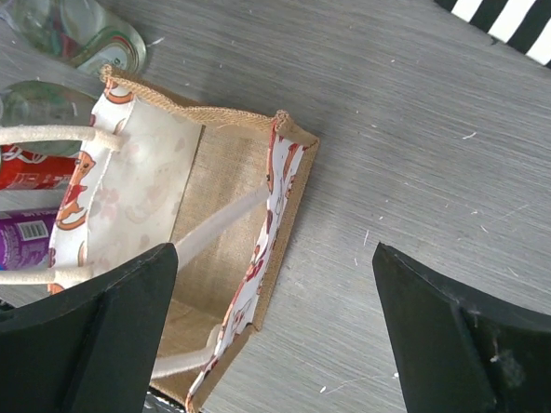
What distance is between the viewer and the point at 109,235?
0.32 metres

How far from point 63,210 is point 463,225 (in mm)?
345

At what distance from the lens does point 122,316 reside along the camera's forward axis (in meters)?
0.10

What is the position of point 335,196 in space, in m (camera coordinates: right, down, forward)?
(0.061, -0.010, 0.371)

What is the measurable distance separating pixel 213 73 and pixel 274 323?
0.905 ft

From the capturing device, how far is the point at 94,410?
86 mm

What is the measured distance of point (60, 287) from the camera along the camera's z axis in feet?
0.93

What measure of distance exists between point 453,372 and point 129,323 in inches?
3.37

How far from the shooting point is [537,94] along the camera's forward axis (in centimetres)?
32.4

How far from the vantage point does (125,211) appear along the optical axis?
0.33 meters

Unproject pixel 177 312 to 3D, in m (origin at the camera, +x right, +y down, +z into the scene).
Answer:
(-0.107, 0.115, 0.398)

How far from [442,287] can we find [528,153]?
308 mm

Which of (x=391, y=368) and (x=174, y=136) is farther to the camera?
(x=391, y=368)

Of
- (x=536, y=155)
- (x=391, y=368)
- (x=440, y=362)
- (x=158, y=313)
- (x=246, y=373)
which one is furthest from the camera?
(x=246, y=373)

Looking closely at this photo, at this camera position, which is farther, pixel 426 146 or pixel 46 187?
pixel 46 187

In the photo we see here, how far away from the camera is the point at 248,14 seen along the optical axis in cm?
37.7

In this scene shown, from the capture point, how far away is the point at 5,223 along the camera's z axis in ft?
1.16

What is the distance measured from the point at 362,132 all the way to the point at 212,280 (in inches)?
8.83

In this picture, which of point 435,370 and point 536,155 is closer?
point 435,370

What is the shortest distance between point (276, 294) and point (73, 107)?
26.5 cm

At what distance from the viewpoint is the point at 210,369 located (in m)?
0.28

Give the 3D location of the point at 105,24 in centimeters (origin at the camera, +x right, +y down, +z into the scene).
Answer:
(-15.5, -16.6, 33.2)

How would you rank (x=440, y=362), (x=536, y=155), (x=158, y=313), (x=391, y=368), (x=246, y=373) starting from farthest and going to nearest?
(x=246, y=373) → (x=391, y=368) → (x=536, y=155) → (x=158, y=313) → (x=440, y=362)
